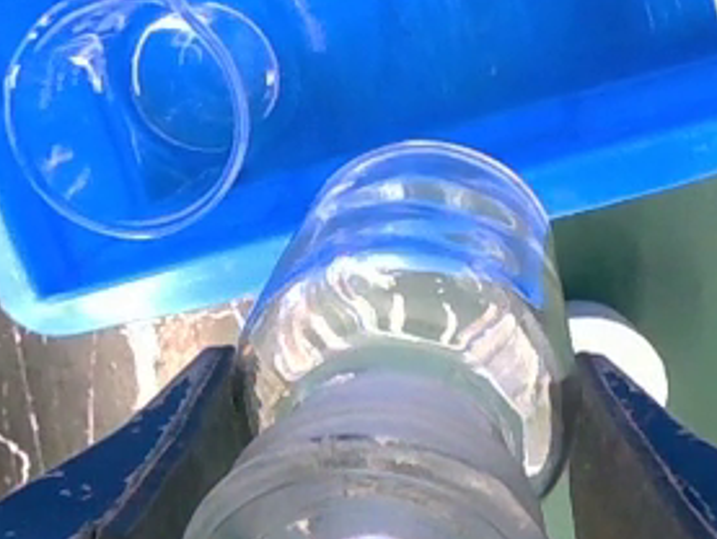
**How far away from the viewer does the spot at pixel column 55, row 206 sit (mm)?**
248 millimeters

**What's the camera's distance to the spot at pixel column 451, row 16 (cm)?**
28.6 centimeters

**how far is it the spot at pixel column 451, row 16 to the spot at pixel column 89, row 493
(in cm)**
21.9 centimeters

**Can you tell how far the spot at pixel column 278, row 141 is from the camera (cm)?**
30.4 centimeters

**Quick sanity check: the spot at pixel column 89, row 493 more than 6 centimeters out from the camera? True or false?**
true

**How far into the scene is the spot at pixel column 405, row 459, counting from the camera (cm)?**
9.8 centimeters

